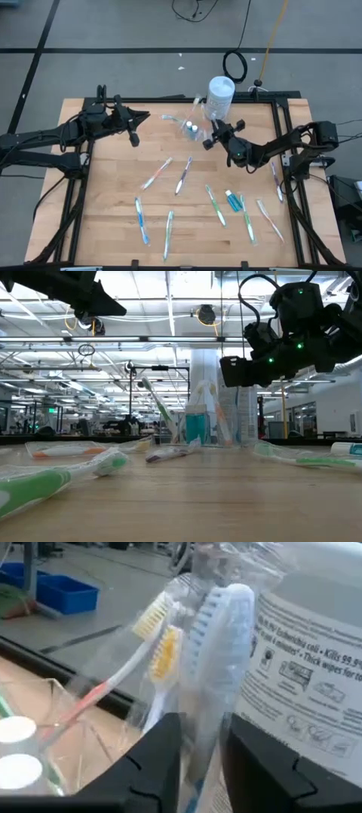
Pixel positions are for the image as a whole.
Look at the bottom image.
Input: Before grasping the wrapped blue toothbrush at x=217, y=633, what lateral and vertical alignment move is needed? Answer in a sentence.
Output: The offset is 0.1in to the right and 1.2in up.
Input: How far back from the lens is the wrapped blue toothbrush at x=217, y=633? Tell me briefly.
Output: 3.7in.
